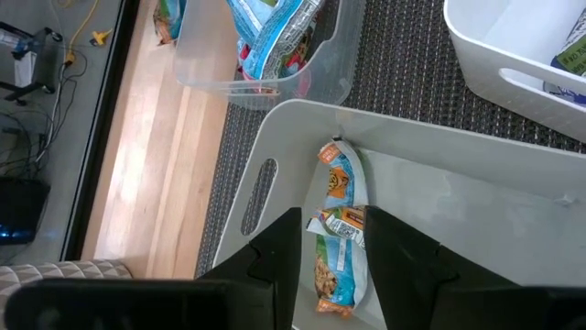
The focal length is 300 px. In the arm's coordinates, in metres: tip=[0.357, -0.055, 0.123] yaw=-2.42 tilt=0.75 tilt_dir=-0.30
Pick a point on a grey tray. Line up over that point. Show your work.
Grey tray: at (430, 198)
Where the gripper would land: (387, 234)
Error right in the image ~ 0.035 m
Error up in the image ~ 0.024 m
Image right, in the arm's axes = (cos(yaw), sin(yaw)) = (cos(-2.42), sin(-2.42)) = (-0.751, -0.661)
Image up, in the arm's axes = (-sin(yaw), cos(yaw)) = (0.661, -0.751)
Move = error right * image right + error up * image up = 0.035 * (-0.751, -0.661) + 0.024 * (0.661, -0.751) = (-0.010, -0.041) m
Target = tip + move = (0.357, -0.055) + (-0.010, -0.041) = (0.347, -0.096) m
Length of the move = sqrt((-0.010)**2 + (-0.041)**2) = 0.042 m
Already lined up (within 0.02 m)? 0.042 >= 0.02, so no
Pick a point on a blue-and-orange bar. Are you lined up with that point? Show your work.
Blue-and-orange bar: at (341, 228)
Where the gripper would land: (387, 234)
Error right in the image ~ -0.021 m
Error up in the image ~ 0.002 m
Image right, in the arm's axes = (cos(yaw), sin(yaw)) = (cos(-2.42), sin(-2.42)) = (-0.751, -0.661)
Image up, in the arm's axes = (-sin(yaw), cos(yaw)) = (0.661, -0.751)
Move = error right * image right + error up * image up = -0.021 * (-0.751, -0.661) + 0.002 * (0.661, -0.751) = (0.017, 0.012) m
Target = tip + move = (0.357, -0.055) + (0.017, 0.012) = (0.374, -0.043) m
Length of the move = sqrt(0.017**2 + 0.012**2) = 0.021 m
Lined up (within 0.02 m)? 0.021 >= 0.02, so no
